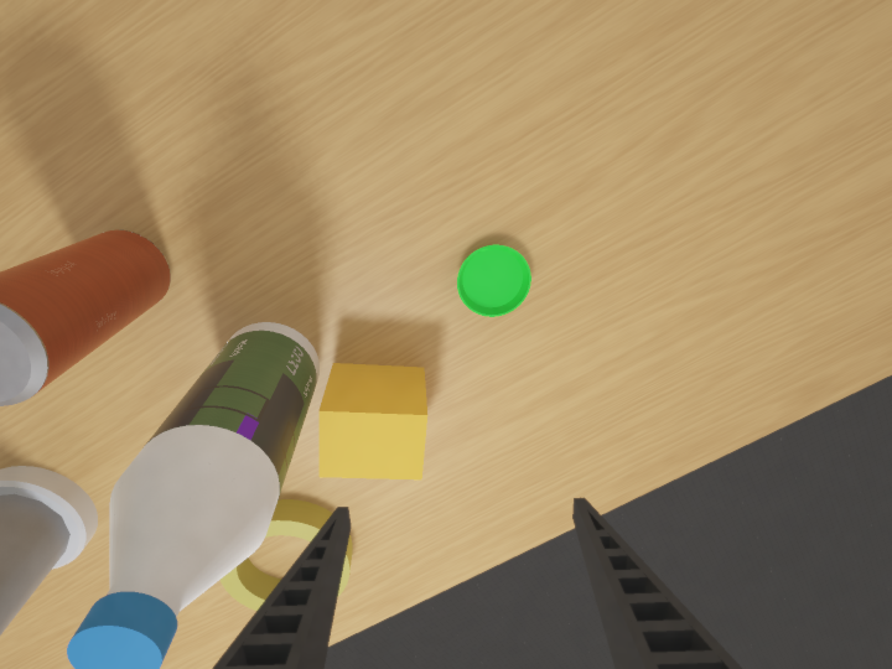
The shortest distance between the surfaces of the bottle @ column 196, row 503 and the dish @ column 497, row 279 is 112 mm.
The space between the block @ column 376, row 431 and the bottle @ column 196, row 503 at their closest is 9 mm.
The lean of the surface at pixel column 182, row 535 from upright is 27°.
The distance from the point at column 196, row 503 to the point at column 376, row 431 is 127 mm.
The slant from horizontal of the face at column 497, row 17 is 0°.
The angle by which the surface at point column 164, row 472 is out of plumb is 26°.
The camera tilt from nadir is 24°.
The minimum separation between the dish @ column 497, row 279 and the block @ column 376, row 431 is 58 mm.
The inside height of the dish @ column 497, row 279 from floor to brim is 7 mm.
